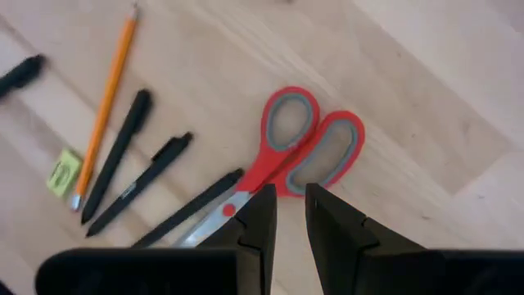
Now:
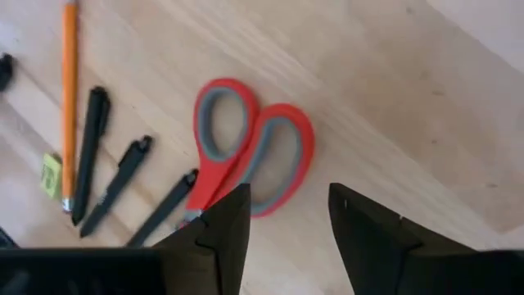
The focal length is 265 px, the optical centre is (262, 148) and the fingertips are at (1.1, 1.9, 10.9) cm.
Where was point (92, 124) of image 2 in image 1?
[132, 120]
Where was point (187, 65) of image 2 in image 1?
[237, 79]
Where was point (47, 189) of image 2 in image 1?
[55, 188]
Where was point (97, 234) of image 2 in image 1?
[105, 233]
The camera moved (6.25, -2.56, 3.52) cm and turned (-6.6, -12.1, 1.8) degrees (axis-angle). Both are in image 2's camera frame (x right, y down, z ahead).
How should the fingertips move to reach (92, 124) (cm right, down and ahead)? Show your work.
Same point in image 1: (132, 120)
Lens distortion: small
With the camera's turn undone = (132, 120) rotated by (6.6, 12.1, -1.8) degrees = (193, 95)
Parallax in x = 193 − 92 = 101 px
Pixels from centre = 193 − 262 = -69 px
Depth = (focal length × move right − pixels from centre × move ahead) ÷ parallax = (265 × 6.25 − (-69) × 3.52) ÷ 101 = (1656.25 − (-242.88)) ÷ 101 = 1899.13 ÷ 101 = 18.8 cm
Right of the camera ≈ -12.2 cm
Down from the camera ≈ -1.8 cm
From the fingertips = (right, down, depth) − fingertips = (-12.2, -1.8, 18.8) − (1.1, 1.9, 10.9) = (-13.3, -3.7, 7.9) cm
Would closing now pinch that exact spot? no
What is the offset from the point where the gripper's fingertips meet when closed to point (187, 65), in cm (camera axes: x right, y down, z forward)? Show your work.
Same point in image 1: (237, 79)
Lens distortion: small
With the camera's turn undone = (237, 79) rotated by (6.6, 12.1, -1.8) degrees = (291, 45)
Parallax in x = 291 − 187 = 104 px
Pixels from centre = 291 − 262 = 29 px
Depth = (focal length × move right − pixels from centre × move ahead) ÷ parallax = (265 × 6.25 − 29 × 3.52) ÷ 104 = (1656.25 − 102.08) ÷ 104 = 1554.17 ÷ 104 = 14.9 cm
Right of the camera = (x − centre x) × depth ÷ focal length = (187 − 262) × 14.9 ÷ 265 = -4.2 cm
Down from the camera = (y − centre y) × depth ÷ focal length = (65 − 148) × 14.9 ÷ 265 = -4.7 cm
From the fingertips = (right, down, depth) − fingertips = (-4.2, -4.7, 14.9) − (1.1, 1.9, 10.9) = (-5.3, -6.6, 4.0) cm
Would closing now pinch that exact spot? no
